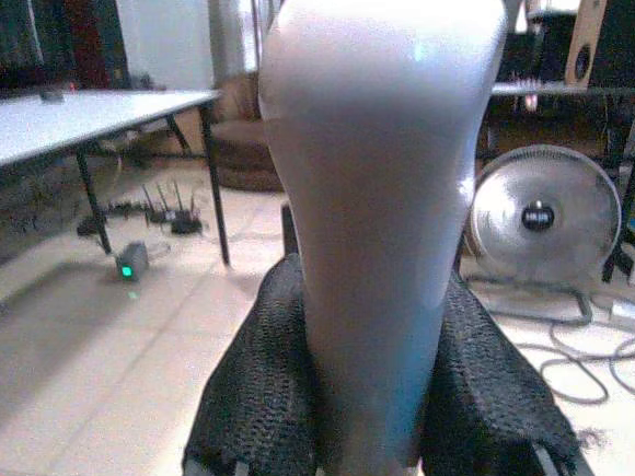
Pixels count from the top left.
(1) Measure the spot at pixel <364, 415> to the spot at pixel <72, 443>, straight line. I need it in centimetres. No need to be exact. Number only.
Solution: 112
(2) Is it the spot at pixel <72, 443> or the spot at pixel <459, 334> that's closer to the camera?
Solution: spot at pixel <459, 334>
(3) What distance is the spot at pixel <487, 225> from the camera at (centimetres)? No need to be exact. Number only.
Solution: 129
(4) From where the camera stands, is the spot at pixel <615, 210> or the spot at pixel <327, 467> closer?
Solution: spot at pixel <327, 467>
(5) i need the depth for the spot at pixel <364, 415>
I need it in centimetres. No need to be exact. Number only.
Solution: 6
